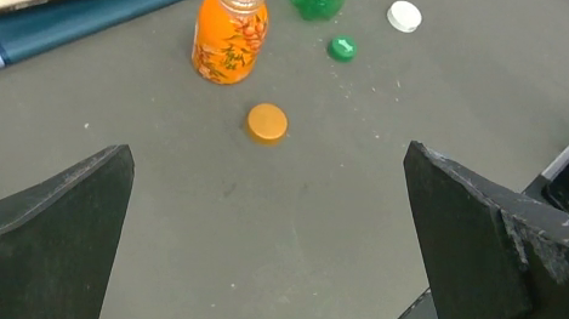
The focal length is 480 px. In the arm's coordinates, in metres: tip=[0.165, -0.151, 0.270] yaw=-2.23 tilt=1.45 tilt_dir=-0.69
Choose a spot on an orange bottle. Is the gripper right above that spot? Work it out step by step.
Orange bottle: pixel (231, 27)
Spot straight below the gripper: (185, 300)
Error right in the picture: about 0.010 m
Error up in the picture: about 0.203 m
Picture right, in the arm's axes = (cos(yaw), sin(yaw)) = (cos(-2.23), sin(-2.23)) = (-0.612, -0.790)
Picture up, in the arm's axes = (-sin(yaw), cos(yaw)) = (0.790, -0.612)
Move = error right * picture right + error up * picture up = 0.010 * (-0.612, -0.790) + 0.203 * (0.790, -0.612) = (0.154, -0.132) m
Target = tip + move = (0.165, -0.151) + (0.154, -0.132) = (0.319, -0.283) m
Distance to move = sqrt(0.154^2 + (-0.132)^2) = 0.203 m
Lined up (within 0.02 m)? 0.203 >= 0.02, so no
